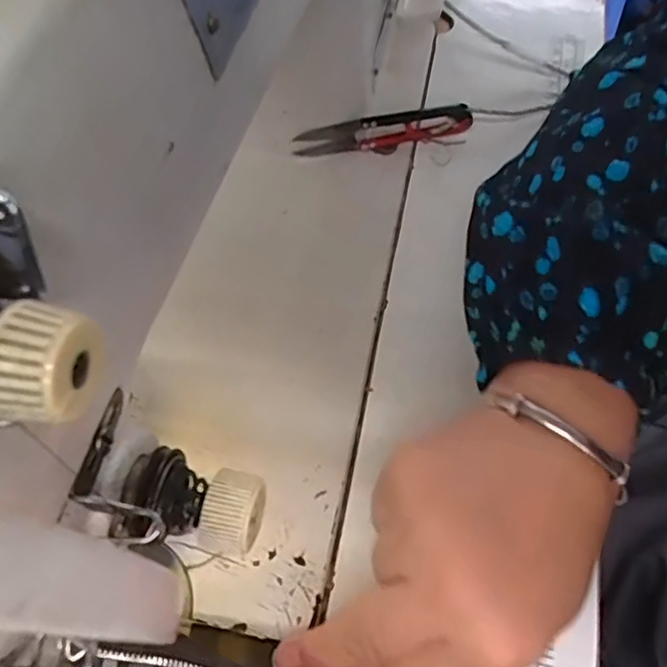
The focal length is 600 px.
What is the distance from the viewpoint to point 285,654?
9.50 inches

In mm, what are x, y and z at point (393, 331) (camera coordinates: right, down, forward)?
(31, -1, 311)

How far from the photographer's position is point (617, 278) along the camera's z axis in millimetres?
226

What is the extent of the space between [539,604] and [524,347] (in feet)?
0.30

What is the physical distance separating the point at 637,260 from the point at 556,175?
0.226ft

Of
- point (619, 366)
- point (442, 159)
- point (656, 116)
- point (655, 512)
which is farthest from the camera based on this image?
point (655, 512)

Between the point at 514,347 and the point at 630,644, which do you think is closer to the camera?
the point at 514,347

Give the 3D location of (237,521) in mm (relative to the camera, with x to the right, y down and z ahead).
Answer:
(-23, 45, 145)

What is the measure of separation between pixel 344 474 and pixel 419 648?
3.66 inches

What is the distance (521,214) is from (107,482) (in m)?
0.19

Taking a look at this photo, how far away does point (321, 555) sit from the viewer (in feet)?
0.87

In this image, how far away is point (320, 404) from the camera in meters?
0.30

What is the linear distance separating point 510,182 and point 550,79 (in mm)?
119

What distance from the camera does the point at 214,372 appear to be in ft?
1.01

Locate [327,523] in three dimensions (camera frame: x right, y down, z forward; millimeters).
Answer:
(-3, 86, 272)

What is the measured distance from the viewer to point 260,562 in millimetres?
264

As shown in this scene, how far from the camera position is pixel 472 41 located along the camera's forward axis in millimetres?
392

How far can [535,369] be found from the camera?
228 mm

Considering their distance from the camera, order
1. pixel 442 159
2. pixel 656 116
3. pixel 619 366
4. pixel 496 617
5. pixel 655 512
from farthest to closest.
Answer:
pixel 655 512 > pixel 442 159 > pixel 656 116 > pixel 619 366 > pixel 496 617

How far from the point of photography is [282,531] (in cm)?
27.0

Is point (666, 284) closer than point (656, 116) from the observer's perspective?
Yes

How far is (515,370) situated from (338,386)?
0.327 ft

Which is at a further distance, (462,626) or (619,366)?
(619,366)
